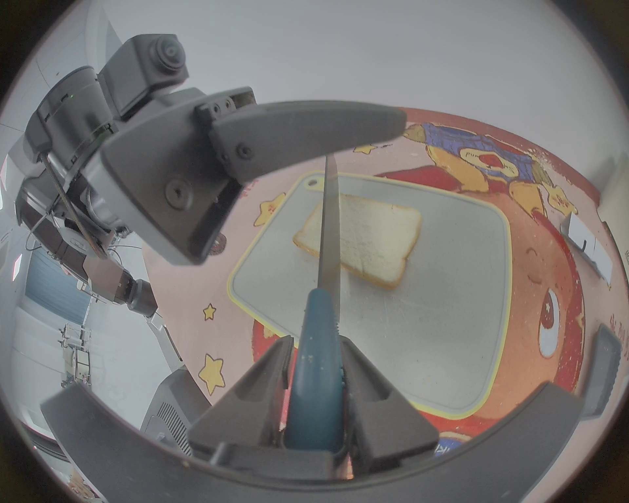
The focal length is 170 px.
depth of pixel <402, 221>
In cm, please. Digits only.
14.5
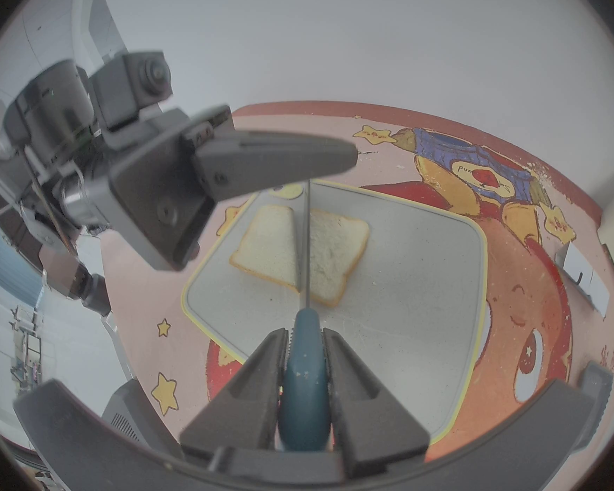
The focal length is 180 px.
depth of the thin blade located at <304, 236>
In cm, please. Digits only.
16.6
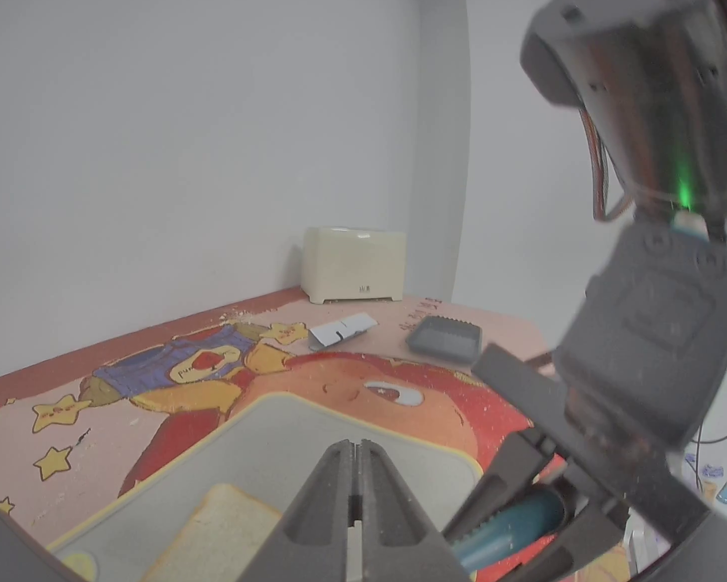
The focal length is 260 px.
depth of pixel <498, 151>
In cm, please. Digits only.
111.6
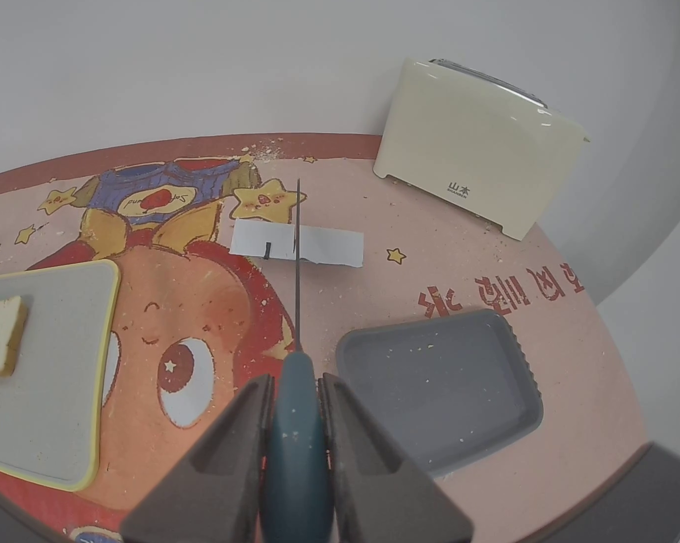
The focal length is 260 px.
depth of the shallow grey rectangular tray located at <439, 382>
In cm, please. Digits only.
18.7
